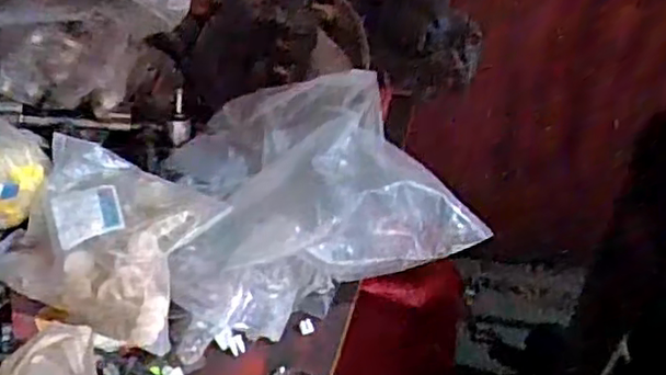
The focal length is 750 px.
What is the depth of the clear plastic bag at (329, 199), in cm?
65.8
